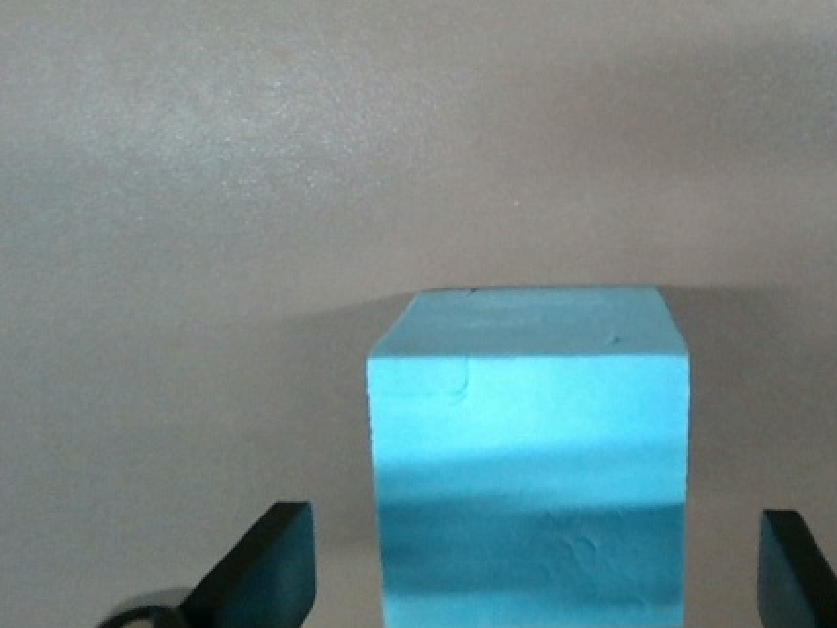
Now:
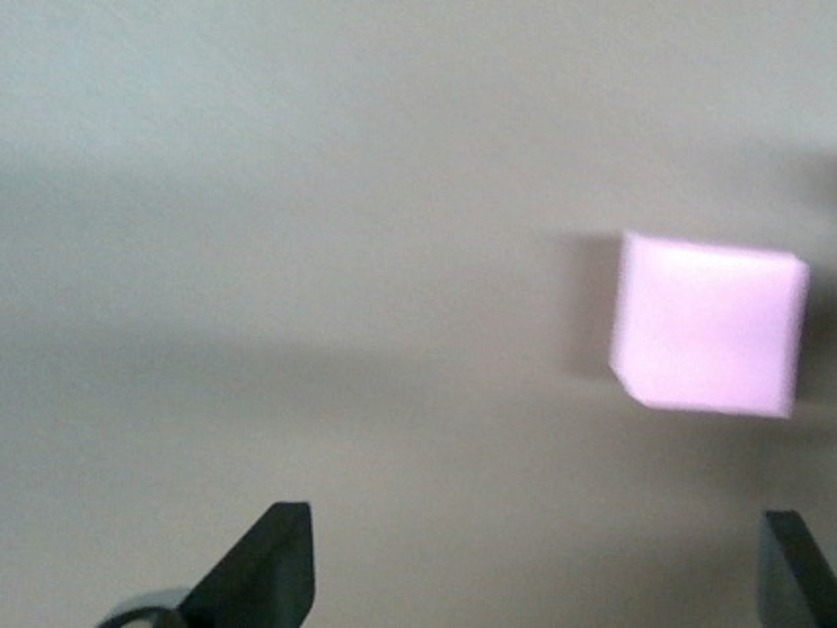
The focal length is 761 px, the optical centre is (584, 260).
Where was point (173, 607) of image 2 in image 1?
on the gripper
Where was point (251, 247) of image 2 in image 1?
hidden
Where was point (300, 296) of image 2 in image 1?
out of view
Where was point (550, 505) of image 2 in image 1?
out of view
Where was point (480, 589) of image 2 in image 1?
out of view
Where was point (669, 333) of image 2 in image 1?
out of view
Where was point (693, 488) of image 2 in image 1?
out of view
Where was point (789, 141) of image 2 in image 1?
out of view
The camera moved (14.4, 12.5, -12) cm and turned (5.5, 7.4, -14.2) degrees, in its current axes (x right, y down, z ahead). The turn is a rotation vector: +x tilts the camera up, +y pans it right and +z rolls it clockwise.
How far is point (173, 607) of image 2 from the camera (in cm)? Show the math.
In image 1: it moves with the camera, so can't triangulate
Depth by eye ≈ 11.4 cm
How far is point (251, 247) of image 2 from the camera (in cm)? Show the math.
In image 1: hidden, so can't triangulate
Depth by eye ≈ 32.8 cm
